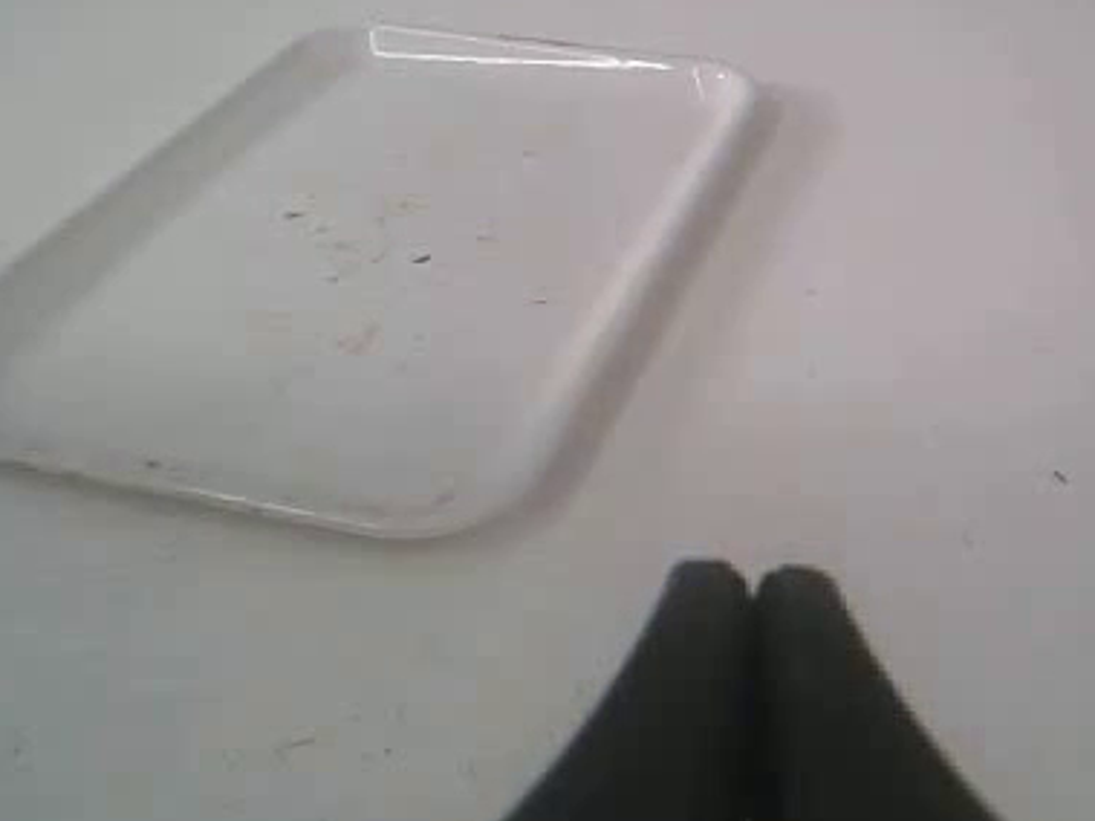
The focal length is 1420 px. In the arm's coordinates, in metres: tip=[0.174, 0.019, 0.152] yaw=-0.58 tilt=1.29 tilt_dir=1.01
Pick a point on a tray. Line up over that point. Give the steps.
Tray: at (319, 284)
Spot straight below the gripper: below the picture
Gap right in the picture ≈ -0.140 m
Gap up in the picture ≈ 0.283 m
Picture right, in the arm's axes = (cos(yaw), sin(yaw)) = (cos(-0.58), sin(-0.58)) = (0.836, -0.548)
Picture up, in the arm's axes = (-sin(yaw), cos(yaw)) = (0.548, 0.836)
Move = gap right × picture right + gap up × picture up = -0.140 × (0.836, -0.548) + 0.283 × (0.548, 0.836) = (0.038, 0.313) m
New position = tip + move = (0.174, 0.019) + (0.038, 0.313) = (0.212, 0.332) m
Length of the move = √(0.038² + 0.313²) = 0.315 m
Already lined up (within 0.02 m)? 0.315 ≥ 0.02, so no
